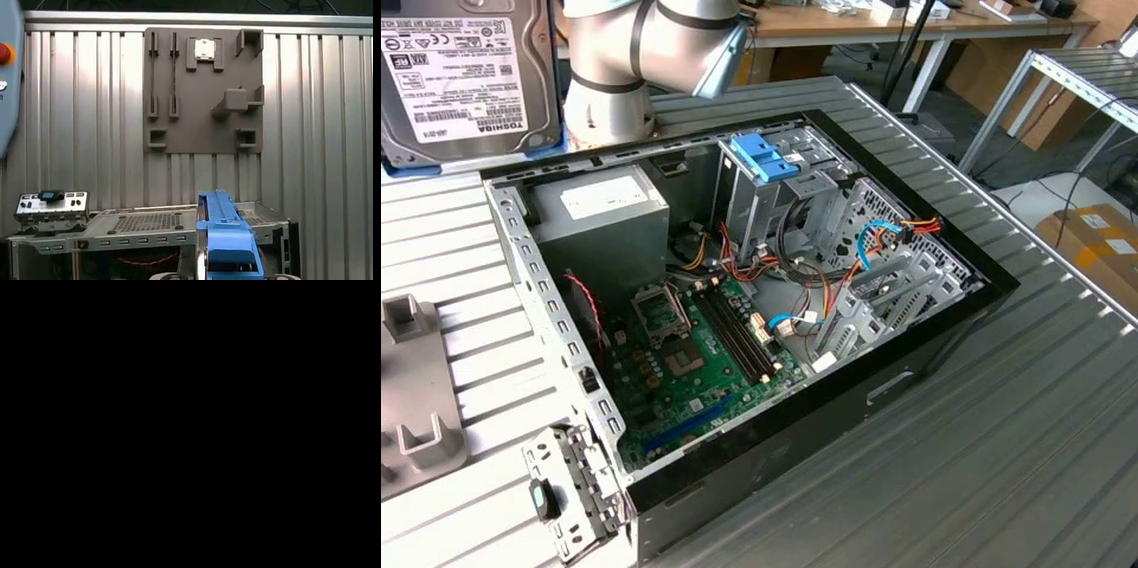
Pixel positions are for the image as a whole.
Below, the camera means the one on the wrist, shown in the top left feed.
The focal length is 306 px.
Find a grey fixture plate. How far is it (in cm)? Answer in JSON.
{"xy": [203, 89], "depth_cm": 52.9}
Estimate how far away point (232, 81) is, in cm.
53.3
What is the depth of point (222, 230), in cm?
12.7
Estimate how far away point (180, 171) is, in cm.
53.0
